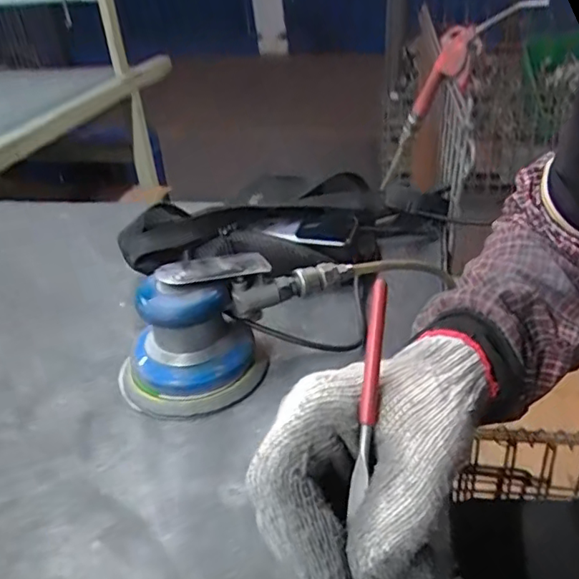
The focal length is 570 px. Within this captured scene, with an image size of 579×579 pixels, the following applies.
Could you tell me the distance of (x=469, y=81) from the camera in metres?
0.701

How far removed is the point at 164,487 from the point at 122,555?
49mm

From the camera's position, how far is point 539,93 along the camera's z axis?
2.372 feet

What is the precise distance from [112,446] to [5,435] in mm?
86

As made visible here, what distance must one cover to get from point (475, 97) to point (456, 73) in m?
0.039

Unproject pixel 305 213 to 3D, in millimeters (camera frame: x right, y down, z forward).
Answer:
(16, -79, 589)

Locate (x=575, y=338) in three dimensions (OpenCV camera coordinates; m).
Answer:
(0.179, 0.031, 0.356)

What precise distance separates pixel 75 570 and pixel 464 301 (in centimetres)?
27.7

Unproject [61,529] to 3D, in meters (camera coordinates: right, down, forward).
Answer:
(-0.142, 0.149, 0.357)

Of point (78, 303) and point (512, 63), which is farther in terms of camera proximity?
point (512, 63)

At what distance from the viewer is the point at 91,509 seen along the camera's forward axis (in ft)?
1.204

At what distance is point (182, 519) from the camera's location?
0.357 metres

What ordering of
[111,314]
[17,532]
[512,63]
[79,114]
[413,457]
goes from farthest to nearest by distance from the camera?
1. [79,114]
2. [512,63]
3. [111,314]
4. [17,532]
5. [413,457]

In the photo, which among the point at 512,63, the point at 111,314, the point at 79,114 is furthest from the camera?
the point at 79,114

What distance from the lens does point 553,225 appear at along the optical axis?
380mm

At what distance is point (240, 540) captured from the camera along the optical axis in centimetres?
34.1

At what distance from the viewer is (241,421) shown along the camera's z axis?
0.430 metres

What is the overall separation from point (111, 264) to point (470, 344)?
1.473 feet

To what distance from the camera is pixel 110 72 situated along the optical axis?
5.232ft

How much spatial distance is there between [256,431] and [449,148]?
1.621ft

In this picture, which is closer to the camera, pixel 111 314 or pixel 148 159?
pixel 111 314

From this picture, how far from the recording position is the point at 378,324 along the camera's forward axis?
0.855 feet
